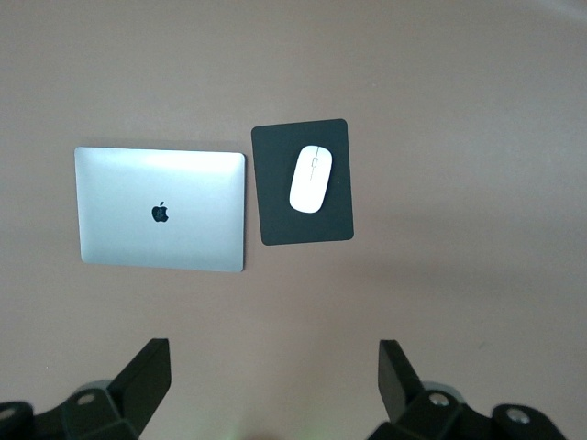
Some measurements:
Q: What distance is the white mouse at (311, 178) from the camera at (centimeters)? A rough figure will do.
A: Roughly 59 centimeters
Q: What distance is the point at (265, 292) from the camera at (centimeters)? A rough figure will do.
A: Roughly 66 centimeters
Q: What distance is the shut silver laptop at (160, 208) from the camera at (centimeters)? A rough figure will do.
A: Roughly 63 centimeters
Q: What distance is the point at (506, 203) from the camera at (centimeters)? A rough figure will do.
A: Roughly 61 centimeters
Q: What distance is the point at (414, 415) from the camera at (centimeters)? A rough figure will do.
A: Roughly 10 centimeters
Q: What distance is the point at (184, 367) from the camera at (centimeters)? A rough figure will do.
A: Roughly 69 centimeters
